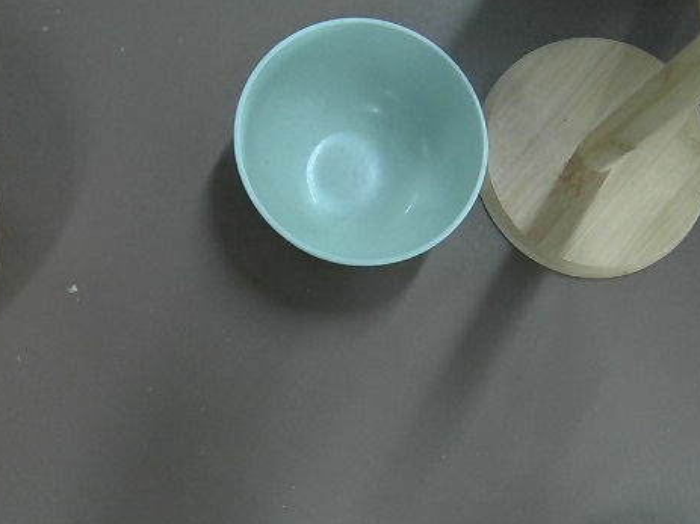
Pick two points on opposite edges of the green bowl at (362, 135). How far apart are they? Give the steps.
True size ≈ 13.2 cm
Edge pixels: (235, 141), (486, 141)
Apparent size = 486 - 235 = 251 px
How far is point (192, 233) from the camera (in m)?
0.409
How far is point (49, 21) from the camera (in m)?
0.412
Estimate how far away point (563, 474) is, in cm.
41.7
